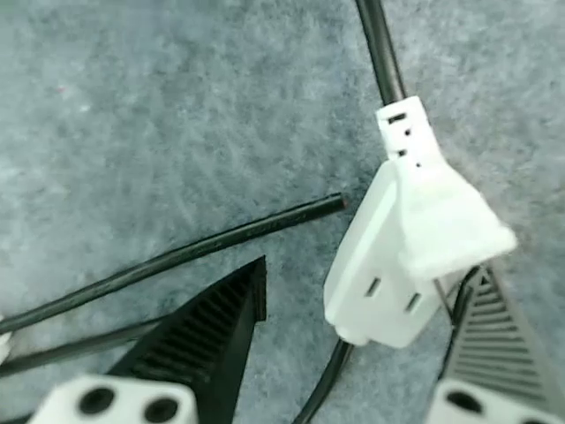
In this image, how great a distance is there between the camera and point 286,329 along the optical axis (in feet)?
0.452

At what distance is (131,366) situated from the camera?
8.3 centimetres

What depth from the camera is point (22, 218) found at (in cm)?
12.8

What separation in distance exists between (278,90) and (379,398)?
11.5 centimetres

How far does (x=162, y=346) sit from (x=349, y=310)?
0.052 meters

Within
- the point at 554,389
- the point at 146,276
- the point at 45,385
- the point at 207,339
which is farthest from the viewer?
the point at 45,385

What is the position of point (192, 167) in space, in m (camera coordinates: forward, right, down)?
(0.117, -0.026, -0.013)

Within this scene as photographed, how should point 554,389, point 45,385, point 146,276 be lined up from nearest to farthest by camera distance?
point 554,389
point 146,276
point 45,385

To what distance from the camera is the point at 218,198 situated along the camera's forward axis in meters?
0.120

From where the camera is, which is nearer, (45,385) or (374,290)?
(374,290)

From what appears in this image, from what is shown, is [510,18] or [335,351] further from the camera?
[335,351]

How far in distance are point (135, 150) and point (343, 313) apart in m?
0.076

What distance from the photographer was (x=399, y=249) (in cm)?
10.3

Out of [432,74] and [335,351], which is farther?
[335,351]

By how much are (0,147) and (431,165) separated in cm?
12.2

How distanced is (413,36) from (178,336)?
9.3cm

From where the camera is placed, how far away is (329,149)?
0.113 metres

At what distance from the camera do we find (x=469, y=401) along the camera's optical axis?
68mm

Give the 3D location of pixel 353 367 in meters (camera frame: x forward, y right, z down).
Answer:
(0.143, 0.025, 0.055)

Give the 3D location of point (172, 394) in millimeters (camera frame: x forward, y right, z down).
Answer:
(73, -20, 33)

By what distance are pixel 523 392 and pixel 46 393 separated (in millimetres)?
167

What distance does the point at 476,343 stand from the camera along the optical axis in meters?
0.085

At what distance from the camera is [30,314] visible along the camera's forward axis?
137 mm
